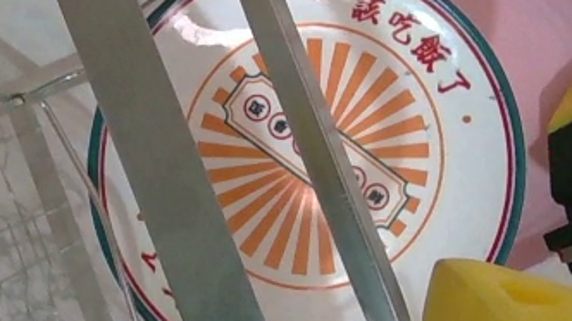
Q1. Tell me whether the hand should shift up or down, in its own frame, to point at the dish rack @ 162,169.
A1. down

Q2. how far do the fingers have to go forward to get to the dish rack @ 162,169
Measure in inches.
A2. about 4.9 in

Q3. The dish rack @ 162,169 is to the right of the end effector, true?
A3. no

